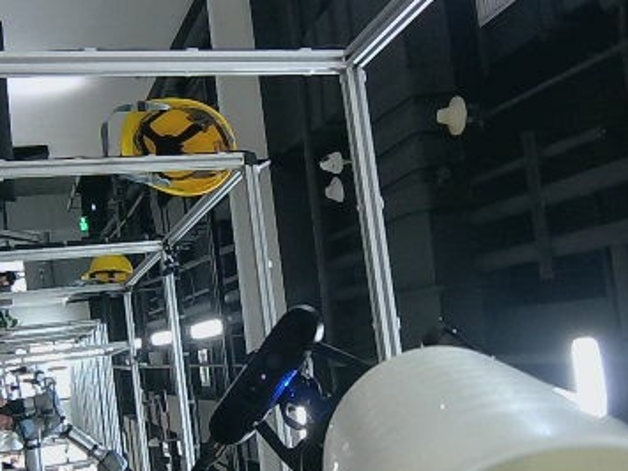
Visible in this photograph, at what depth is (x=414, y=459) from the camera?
0.459 feet

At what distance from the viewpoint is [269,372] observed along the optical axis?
1.401ft

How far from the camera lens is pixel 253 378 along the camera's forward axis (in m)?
0.43

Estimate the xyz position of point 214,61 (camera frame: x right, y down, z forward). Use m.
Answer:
(-0.154, -0.268, 1.287)

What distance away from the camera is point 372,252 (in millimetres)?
1334

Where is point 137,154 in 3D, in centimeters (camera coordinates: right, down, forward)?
(-41.4, -18.8, 192.3)

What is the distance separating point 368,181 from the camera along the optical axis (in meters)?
1.34

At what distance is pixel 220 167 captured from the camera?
1863mm

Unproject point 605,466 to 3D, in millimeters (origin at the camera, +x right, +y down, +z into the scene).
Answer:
(62, 49, 174)

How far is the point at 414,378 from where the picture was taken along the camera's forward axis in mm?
185

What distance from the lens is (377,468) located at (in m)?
0.15

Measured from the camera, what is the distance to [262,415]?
1.430 feet
